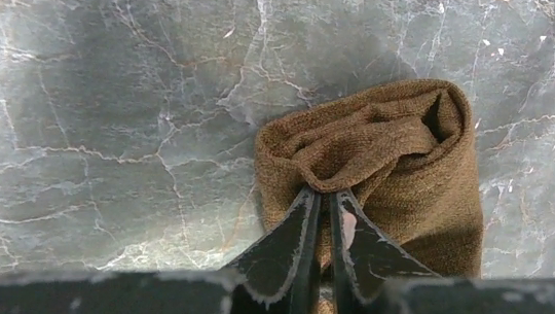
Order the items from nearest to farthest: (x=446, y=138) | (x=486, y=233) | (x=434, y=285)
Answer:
1. (x=434, y=285)
2. (x=446, y=138)
3. (x=486, y=233)

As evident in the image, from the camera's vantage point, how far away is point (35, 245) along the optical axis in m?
0.129

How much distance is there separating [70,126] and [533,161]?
0.207m

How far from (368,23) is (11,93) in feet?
0.332

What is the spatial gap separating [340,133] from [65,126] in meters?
0.078

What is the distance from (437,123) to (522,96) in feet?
0.214

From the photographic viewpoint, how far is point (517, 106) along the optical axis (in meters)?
0.191

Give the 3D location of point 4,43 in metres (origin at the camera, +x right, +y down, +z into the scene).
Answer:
(-0.061, -0.026, 0.107)

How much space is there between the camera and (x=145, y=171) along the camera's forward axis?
5.22 inches

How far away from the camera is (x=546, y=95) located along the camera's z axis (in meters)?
0.197

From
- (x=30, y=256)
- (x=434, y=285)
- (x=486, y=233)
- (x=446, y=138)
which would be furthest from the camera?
(x=486, y=233)

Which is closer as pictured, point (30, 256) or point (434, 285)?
point (434, 285)

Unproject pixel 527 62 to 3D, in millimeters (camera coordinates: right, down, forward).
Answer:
(110, -41, 182)

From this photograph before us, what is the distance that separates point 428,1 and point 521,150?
4.03 inches

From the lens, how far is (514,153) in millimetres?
204

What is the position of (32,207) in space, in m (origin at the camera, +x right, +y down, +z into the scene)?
(-0.063, 0.013, 0.125)

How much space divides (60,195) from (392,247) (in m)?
0.089

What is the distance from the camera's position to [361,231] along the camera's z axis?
0.098 m

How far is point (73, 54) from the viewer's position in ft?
0.370

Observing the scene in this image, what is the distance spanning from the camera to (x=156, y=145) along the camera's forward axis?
13.1 cm

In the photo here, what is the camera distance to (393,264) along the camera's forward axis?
0.080 m

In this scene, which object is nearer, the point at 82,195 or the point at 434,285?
the point at 434,285

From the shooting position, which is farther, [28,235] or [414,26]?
[414,26]
